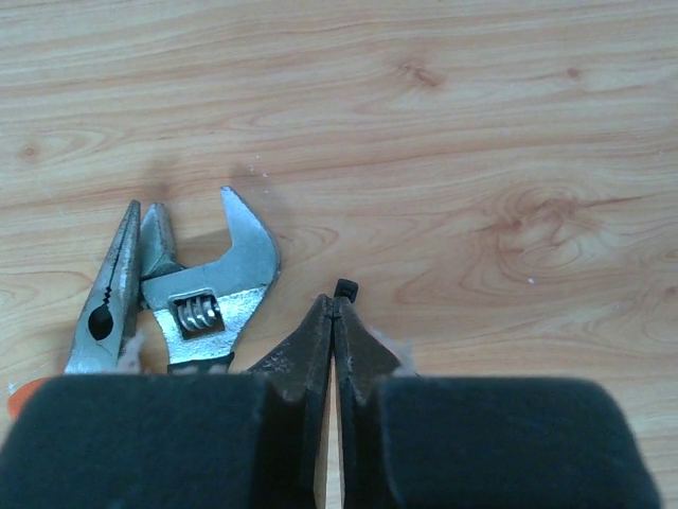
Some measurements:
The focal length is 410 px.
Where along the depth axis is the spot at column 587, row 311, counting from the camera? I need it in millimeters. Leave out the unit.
153
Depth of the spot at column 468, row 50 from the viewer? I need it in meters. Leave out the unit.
0.151
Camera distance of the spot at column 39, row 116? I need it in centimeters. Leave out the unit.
15.3
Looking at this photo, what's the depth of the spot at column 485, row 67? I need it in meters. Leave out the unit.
0.151
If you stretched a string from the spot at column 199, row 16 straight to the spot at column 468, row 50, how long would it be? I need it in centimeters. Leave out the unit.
10.1
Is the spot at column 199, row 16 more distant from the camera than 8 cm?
Yes.
